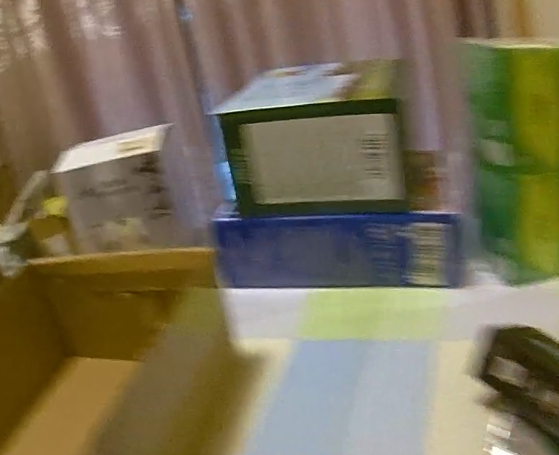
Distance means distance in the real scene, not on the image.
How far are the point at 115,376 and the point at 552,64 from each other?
0.564 metres

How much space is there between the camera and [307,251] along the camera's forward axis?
24.53 inches

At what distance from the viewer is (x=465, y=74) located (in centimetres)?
57.3

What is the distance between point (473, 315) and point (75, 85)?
1.533 m

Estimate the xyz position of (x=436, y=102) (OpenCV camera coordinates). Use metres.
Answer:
(0.448, -0.365, 1.490)

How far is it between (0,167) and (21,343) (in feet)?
3.451

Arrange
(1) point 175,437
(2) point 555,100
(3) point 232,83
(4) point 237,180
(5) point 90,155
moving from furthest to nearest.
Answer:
(3) point 232,83 > (5) point 90,155 > (4) point 237,180 > (2) point 555,100 > (1) point 175,437

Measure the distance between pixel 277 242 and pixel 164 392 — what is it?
11.57 inches

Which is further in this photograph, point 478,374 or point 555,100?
point 555,100

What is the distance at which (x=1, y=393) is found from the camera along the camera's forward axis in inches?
18.21

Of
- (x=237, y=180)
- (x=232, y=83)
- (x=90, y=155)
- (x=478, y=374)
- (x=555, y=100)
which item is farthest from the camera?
(x=232, y=83)

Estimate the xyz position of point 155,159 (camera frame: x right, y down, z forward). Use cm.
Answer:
(-14.4, -8.4, 63.7)

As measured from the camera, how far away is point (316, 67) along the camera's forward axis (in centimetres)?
75.3

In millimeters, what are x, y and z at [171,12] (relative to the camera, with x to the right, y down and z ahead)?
(-286, -642, 1498)

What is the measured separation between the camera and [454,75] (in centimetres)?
142.9

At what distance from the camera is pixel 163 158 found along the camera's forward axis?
642 millimetres

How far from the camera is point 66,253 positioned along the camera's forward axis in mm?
1205

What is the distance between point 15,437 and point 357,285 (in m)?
0.408

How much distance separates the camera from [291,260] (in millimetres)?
633

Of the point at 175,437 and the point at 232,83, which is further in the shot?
the point at 232,83

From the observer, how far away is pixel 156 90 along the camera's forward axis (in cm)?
166.8

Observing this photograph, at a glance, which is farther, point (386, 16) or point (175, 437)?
point (386, 16)

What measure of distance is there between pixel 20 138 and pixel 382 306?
1.641m
